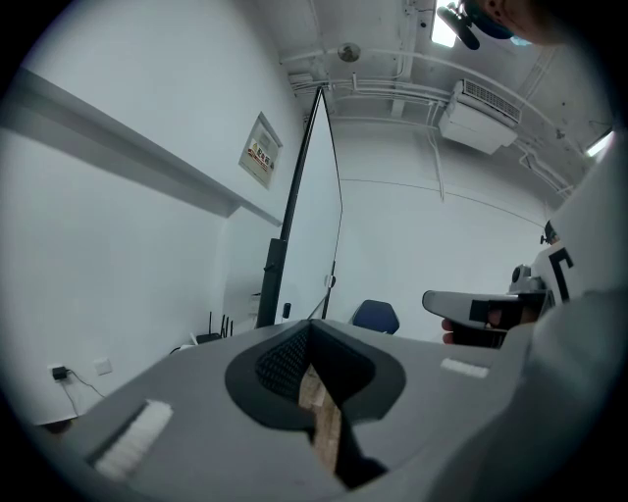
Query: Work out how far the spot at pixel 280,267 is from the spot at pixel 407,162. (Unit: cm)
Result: 209.0
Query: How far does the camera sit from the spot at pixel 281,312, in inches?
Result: 13.0
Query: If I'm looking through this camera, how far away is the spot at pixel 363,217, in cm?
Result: 158.6
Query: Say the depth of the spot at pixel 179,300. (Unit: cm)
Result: 70.2
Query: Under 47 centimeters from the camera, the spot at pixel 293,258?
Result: Yes
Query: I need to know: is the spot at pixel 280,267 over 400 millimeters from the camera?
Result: No
